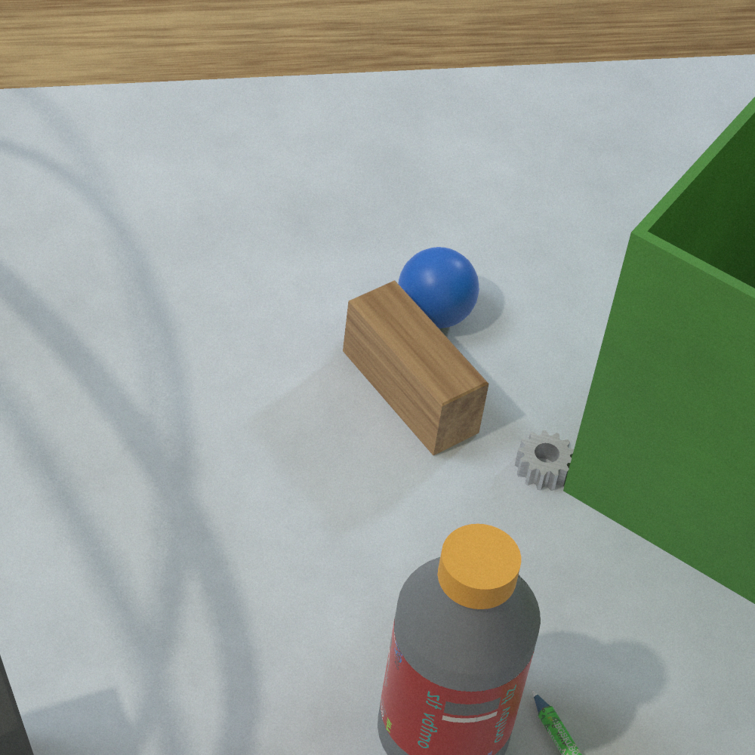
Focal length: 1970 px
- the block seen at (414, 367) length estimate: 8.5 centimeters.
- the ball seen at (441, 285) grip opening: 3.8 centimeters.
